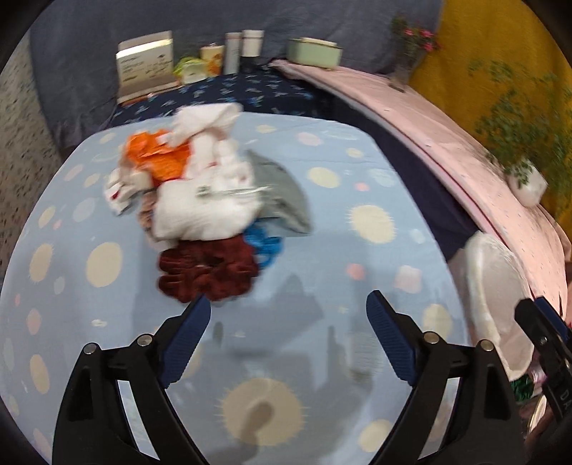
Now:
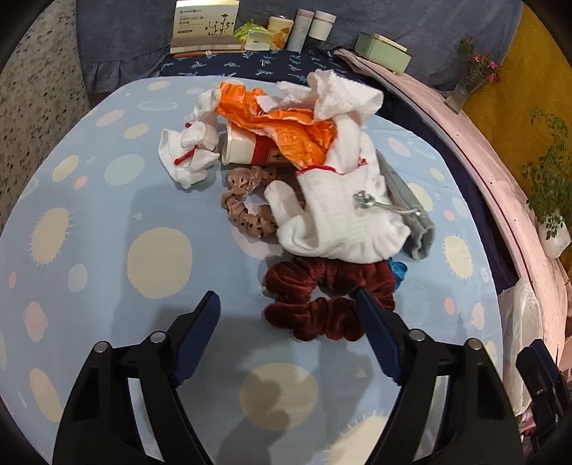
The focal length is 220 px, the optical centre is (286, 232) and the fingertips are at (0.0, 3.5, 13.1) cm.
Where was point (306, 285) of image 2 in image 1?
[180, 261]
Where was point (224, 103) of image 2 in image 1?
[131, 150]
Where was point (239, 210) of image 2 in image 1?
[145, 221]
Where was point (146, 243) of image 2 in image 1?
[96, 254]
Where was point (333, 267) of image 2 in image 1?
[198, 246]
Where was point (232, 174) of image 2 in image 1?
[144, 197]
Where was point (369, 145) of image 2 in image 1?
[226, 149]
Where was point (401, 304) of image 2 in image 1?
[279, 274]
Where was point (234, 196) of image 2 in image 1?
[145, 212]
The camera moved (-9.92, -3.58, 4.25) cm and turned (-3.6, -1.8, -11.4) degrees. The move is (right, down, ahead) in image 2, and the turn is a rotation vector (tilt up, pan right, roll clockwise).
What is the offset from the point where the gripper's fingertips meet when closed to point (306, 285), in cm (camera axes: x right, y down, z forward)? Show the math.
In image 1: (180, 261)
Lens distortion: too large to triangulate
Estimated depth ~ 13.1 cm
Right of the camera = (x - centre x) * depth / focal length = (306 - 286) * 13.1 / 220 = 1.2 cm
Down from the camera = (y - centre y) * depth / focal length = (285 - 232) * 13.1 / 220 = 3.2 cm
Offset = (right, down, depth) - fingertips = (1.2, 3.2, 13.1) - (0.0, 3.5, 13.1) = (1.2, -0.3, 0.0) cm
Between the fingers? yes
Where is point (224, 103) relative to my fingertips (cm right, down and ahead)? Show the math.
In image 1: (131, 150)
Lens distortion: too large to triangulate
Estimated depth ~ 14.4 cm
Right of the camera ~ -4.8 cm
Down from the camera ~ -9.9 cm
Offset = (right, down, depth) - fingertips = (-4.8, -9.9, 14.4) - (0.0, 3.5, 13.1) = (-4.8, -13.4, 1.3) cm
Between the fingers? no
